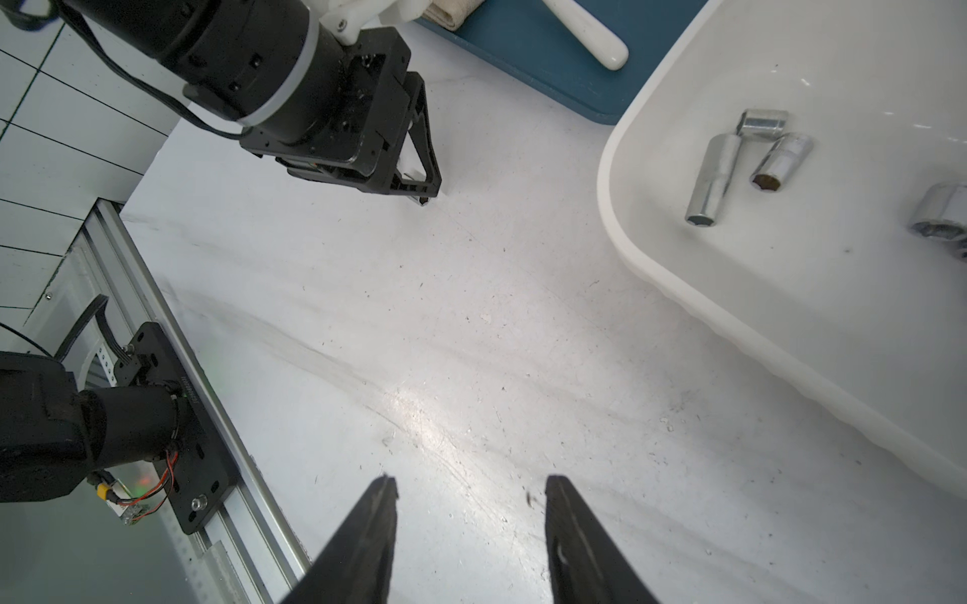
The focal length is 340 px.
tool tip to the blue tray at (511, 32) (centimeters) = 30.9
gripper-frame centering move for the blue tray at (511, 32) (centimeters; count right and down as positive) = (2.9, -14.7)
